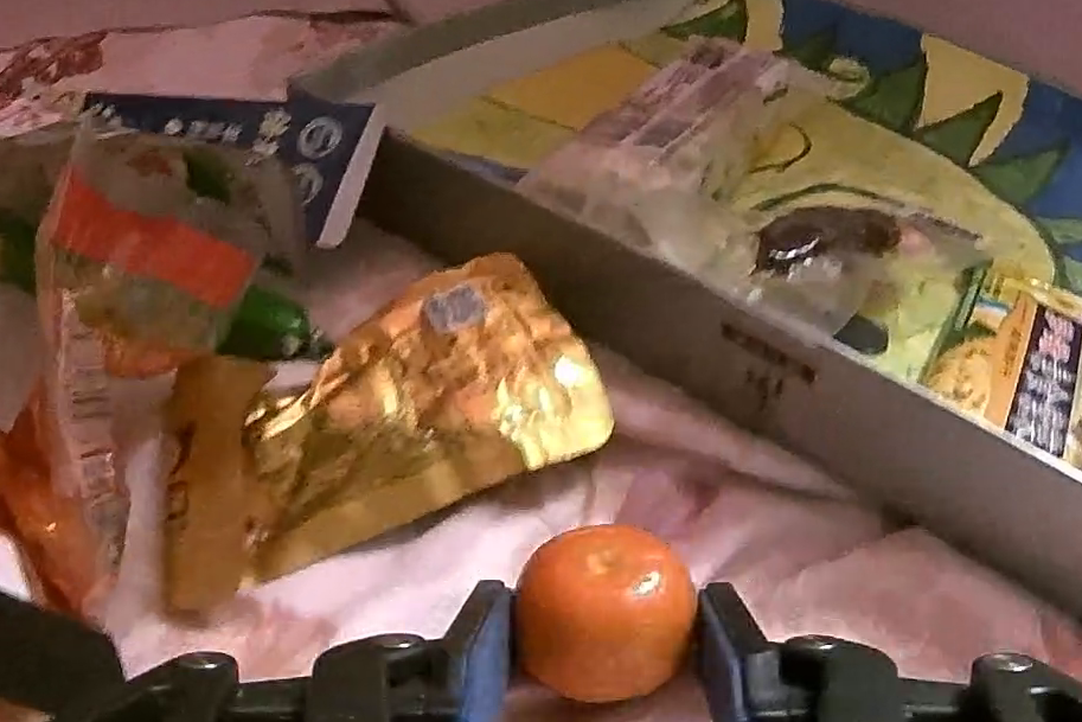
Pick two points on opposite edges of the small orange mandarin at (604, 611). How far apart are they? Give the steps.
True span: about 3.0 cm
Edge pixels: (604, 524), (604, 704)
Span in the image = 704 - 524 = 180 px
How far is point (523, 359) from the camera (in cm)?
19.0
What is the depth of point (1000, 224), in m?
0.295
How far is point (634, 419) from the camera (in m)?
0.202
